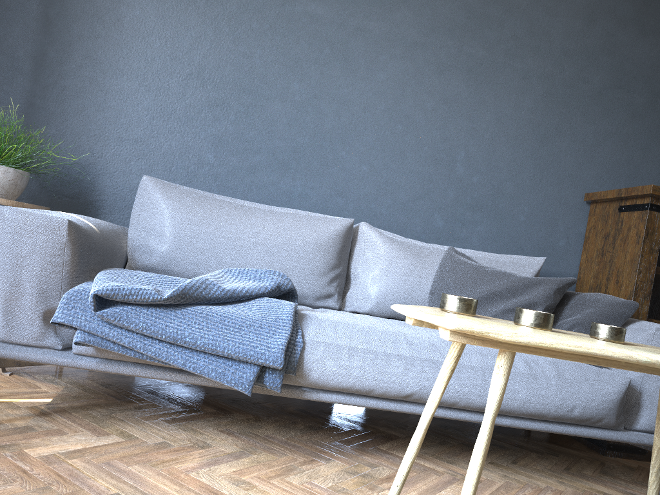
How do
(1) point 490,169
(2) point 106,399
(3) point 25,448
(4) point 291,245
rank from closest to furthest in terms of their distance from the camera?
(3) point 25,448, (2) point 106,399, (4) point 291,245, (1) point 490,169

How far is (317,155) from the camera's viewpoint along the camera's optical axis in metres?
2.60

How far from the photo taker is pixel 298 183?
2.58 m

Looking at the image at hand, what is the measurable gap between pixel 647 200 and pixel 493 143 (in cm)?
72

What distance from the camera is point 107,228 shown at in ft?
6.72

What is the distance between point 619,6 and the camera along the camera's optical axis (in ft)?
9.43

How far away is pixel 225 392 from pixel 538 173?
1.81 meters

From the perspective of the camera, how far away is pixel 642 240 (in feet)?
8.04

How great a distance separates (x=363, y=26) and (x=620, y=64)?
1.34 meters

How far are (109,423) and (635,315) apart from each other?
6.96 feet

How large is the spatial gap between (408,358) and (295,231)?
2.41 feet

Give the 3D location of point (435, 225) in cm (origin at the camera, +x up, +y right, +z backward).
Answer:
(15, 50, -272)

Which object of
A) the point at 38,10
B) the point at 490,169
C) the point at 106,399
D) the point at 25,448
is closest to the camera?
the point at 25,448

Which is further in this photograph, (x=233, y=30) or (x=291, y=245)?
(x=233, y=30)

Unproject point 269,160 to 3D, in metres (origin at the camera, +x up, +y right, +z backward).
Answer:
(0.43, -0.27, -2.56)

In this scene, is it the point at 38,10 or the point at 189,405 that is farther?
the point at 38,10

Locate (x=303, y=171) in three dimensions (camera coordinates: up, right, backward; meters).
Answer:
(0.38, -0.12, -2.59)

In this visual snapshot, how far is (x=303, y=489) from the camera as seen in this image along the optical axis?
1.50 m

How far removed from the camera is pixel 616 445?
2.45 m

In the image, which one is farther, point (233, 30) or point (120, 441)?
point (233, 30)

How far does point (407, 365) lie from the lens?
1715mm

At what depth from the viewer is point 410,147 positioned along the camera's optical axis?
106 inches

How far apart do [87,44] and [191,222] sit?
956 millimetres
